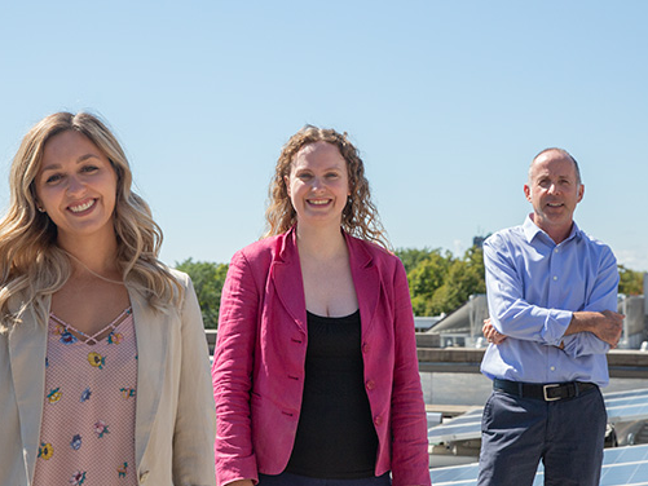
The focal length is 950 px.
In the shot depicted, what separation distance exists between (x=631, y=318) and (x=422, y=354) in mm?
23699

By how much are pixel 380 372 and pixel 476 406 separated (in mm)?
10284

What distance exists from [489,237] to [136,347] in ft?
8.27

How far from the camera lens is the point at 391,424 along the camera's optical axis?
3.30 metres

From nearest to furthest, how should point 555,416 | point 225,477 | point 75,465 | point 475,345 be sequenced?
point 75,465 → point 225,477 → point 555,416 → point 475,345

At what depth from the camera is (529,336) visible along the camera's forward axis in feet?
14.1

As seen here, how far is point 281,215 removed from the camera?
3.60 meters

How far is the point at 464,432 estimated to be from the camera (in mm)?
8632

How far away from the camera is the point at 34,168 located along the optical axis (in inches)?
107

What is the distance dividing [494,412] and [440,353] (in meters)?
9.14

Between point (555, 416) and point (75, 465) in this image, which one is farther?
point (555, 416)

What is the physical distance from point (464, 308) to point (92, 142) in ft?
75.6

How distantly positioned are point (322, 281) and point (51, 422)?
114 cm

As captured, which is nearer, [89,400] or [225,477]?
[89,400]

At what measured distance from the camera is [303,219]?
339 centimetres

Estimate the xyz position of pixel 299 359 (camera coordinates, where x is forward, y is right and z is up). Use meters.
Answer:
(3.16, -0.08, -0.39)

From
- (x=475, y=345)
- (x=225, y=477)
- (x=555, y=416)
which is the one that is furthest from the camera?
(x=475, y=345)

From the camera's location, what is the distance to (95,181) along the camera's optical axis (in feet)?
8.91

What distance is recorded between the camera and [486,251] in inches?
183

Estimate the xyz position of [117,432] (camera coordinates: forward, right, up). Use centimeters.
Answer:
(262, -57, -52)

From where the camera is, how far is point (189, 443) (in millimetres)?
2776

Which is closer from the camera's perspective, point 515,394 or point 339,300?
point 339,300

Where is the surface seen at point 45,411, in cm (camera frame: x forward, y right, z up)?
(258, -75, -46)
